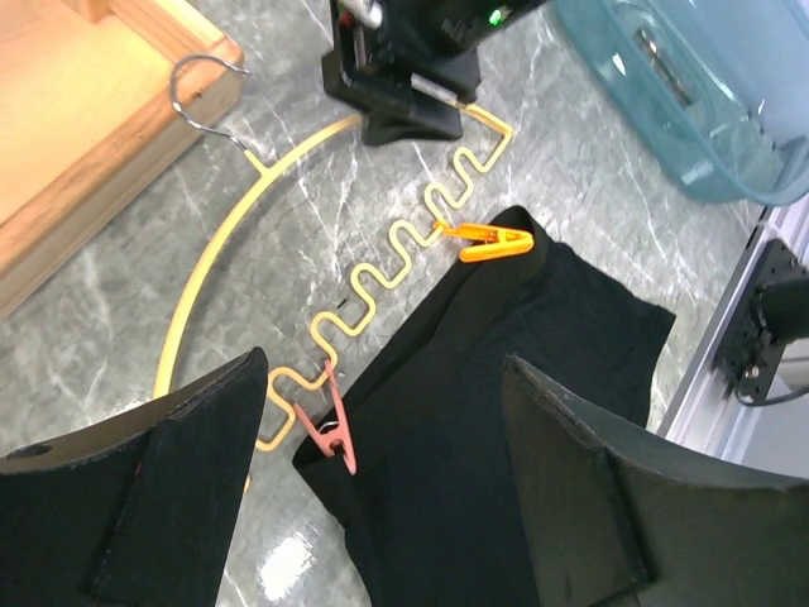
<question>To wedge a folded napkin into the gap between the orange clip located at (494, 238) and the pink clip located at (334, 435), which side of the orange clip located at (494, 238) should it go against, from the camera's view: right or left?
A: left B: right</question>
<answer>A: left</answer>
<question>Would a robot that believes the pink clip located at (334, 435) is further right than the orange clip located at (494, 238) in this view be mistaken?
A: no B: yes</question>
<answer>B: yes</answer>
